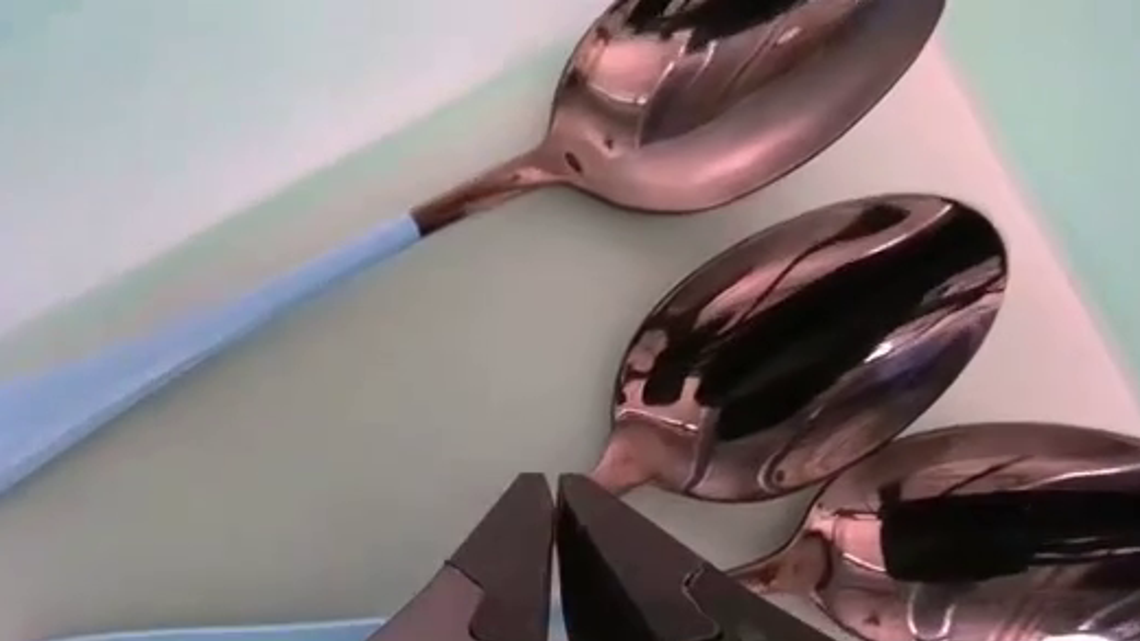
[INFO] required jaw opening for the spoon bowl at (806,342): 4.1 cm
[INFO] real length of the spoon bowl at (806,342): 7.2 cm
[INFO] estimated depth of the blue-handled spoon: 11.4 cm
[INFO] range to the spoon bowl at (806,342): 11.3 cm
